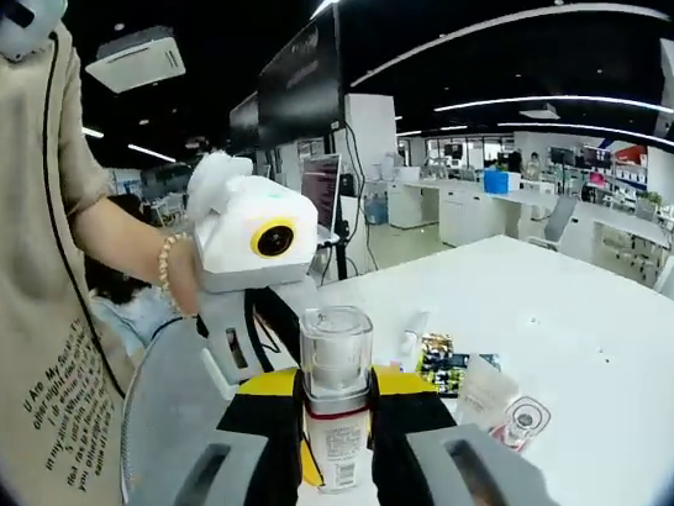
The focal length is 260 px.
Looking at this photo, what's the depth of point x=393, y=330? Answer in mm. about 533 millimetres
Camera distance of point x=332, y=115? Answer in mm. about 524 millimetres
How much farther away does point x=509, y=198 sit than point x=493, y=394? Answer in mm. about 1940 millimetres
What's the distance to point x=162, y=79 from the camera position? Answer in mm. about 1967 millimetres
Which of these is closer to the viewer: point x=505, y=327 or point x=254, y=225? point x=254, y=225
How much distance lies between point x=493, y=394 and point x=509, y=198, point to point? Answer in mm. about 2571 millimetres
